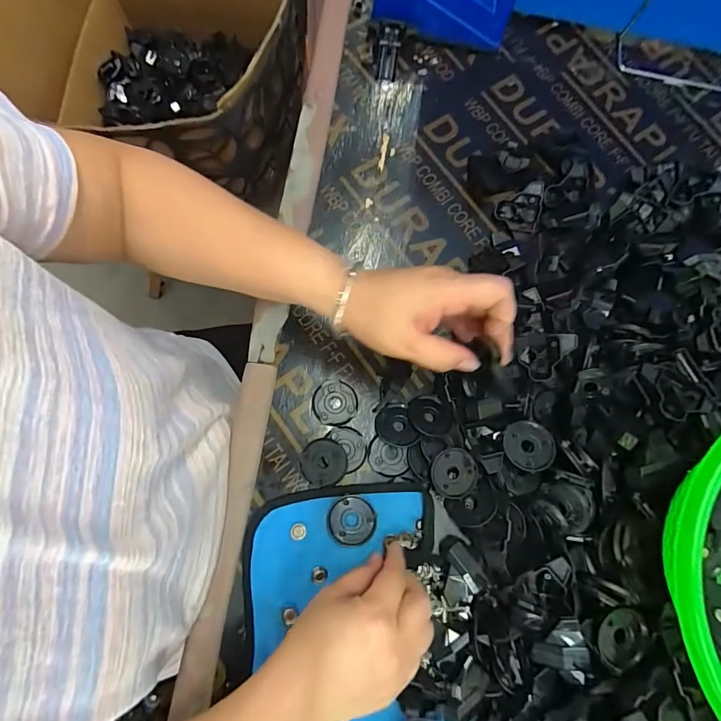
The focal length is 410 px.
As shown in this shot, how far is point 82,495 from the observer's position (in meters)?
0.211

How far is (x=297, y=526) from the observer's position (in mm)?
361

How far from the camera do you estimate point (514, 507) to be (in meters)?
0.360

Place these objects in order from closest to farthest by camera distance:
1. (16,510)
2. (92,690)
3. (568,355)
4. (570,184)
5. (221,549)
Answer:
(16,510), (92,690), (221,549), (568,355), (570,184)

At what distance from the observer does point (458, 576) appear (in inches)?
13.30

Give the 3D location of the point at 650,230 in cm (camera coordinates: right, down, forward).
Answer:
(29.3, -13.1, 43.5)

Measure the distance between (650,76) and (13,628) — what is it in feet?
2.399

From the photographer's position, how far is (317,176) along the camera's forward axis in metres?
0.435

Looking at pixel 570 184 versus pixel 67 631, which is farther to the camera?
pixel 570 184

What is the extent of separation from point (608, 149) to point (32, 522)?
59.2 cm

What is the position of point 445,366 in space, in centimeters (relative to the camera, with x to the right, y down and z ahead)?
(5.8, 0.4, 29.3)

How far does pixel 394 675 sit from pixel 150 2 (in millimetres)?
929

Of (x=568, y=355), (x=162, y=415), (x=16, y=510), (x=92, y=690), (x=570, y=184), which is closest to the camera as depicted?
(x=16, y=510)

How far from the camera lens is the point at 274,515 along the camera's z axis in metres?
0.362

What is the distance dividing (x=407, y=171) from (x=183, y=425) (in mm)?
340

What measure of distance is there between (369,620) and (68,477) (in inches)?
8.14

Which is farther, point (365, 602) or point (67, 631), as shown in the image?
point (365, 602)

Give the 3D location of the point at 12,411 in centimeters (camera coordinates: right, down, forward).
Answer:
(-16.3, 2.4, 18.7)

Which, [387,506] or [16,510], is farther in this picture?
[387,506]

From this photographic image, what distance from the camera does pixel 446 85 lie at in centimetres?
46.7

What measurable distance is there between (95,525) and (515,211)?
1.448 ft

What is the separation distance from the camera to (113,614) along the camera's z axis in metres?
0.222

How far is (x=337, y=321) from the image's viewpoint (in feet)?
0.960
